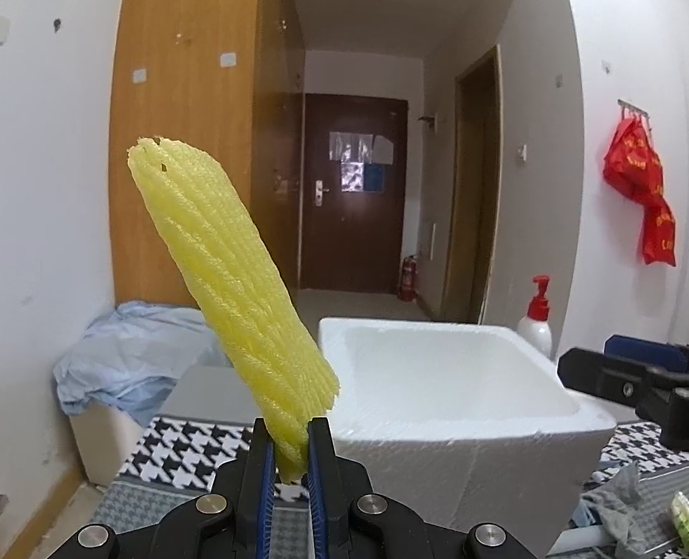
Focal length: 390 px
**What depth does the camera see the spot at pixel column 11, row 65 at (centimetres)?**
64.2

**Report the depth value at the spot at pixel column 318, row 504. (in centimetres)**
7.7

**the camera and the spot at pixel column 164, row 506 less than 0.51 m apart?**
yes

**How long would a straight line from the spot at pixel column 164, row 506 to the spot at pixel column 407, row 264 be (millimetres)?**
3679

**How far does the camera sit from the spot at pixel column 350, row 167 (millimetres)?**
3777

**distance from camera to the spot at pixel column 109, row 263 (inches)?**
52.7

